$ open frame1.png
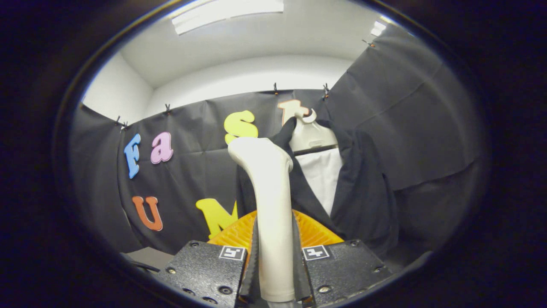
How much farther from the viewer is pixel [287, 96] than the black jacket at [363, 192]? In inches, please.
22.9
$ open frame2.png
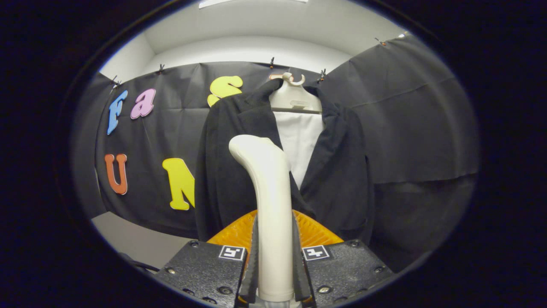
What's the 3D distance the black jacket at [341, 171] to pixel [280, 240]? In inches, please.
9.7
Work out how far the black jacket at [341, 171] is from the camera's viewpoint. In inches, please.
11.1
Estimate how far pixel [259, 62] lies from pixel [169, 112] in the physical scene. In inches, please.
25.6
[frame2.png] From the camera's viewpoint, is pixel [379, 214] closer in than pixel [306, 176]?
no
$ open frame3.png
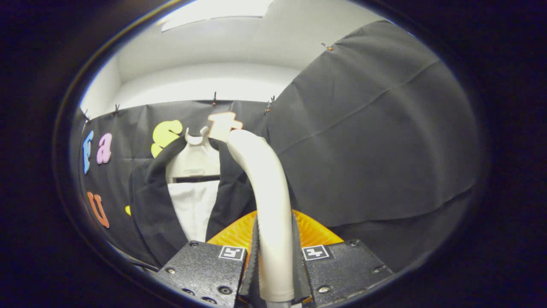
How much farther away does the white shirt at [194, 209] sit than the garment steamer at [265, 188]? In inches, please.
3.9
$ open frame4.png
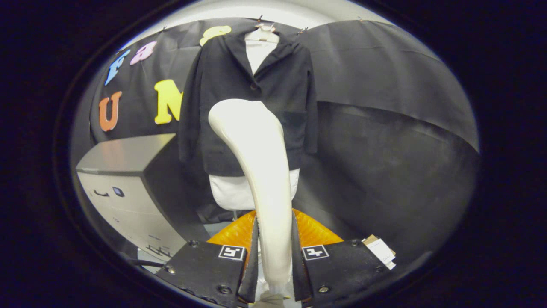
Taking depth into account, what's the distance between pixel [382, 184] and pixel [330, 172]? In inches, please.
7.4
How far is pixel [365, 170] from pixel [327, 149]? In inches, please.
5.7
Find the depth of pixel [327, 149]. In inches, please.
16.6
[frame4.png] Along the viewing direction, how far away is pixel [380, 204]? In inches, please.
11.8
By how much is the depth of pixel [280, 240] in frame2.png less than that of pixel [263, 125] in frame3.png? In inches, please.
29.1
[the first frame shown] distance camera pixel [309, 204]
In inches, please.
10.6
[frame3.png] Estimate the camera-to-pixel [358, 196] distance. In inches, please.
12.6
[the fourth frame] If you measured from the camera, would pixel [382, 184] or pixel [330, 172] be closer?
pixel [382, 184]
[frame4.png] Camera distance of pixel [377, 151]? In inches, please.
11.7
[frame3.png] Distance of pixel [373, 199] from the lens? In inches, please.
11.2
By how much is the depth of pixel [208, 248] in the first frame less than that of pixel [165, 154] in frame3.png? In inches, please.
6.9
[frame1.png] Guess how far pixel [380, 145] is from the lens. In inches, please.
19.3
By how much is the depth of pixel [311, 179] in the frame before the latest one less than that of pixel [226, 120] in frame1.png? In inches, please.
10.3
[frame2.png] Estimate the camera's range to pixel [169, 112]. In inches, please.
20.7
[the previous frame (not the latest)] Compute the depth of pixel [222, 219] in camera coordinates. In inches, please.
7.8
